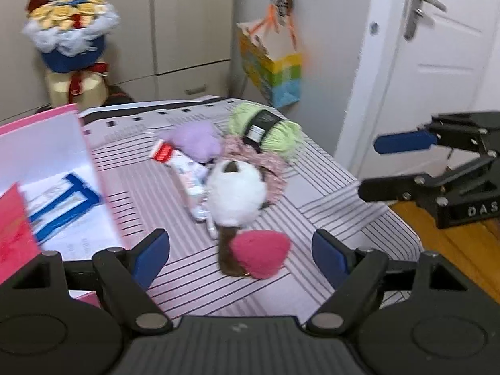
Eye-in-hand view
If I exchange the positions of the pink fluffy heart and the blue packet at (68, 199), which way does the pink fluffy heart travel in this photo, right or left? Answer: left
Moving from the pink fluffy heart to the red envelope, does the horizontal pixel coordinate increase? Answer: no
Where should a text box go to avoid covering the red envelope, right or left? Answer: right
